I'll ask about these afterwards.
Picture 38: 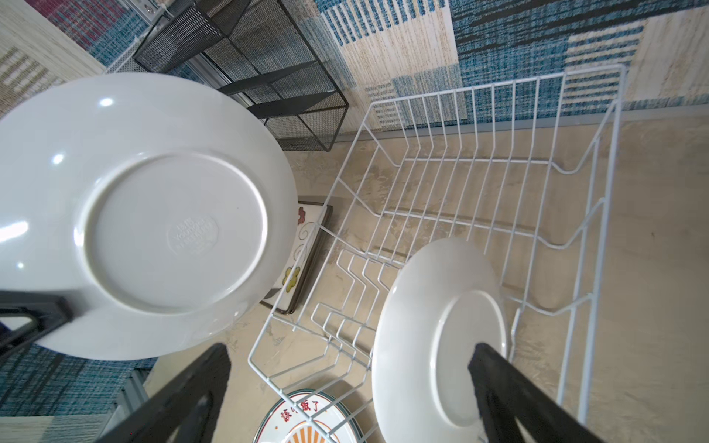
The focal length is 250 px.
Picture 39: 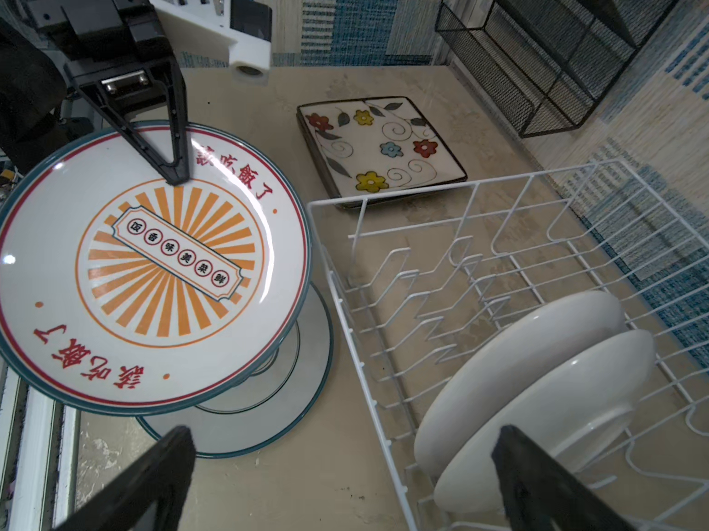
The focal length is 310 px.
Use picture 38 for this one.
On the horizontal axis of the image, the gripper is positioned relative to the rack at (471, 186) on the left.
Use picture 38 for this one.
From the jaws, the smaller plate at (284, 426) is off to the left as seen in the photo.
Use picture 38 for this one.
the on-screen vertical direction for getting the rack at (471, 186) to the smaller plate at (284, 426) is down
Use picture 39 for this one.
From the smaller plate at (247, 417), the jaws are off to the right as seen in the photo.
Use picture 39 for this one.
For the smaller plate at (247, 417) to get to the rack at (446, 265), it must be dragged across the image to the right.
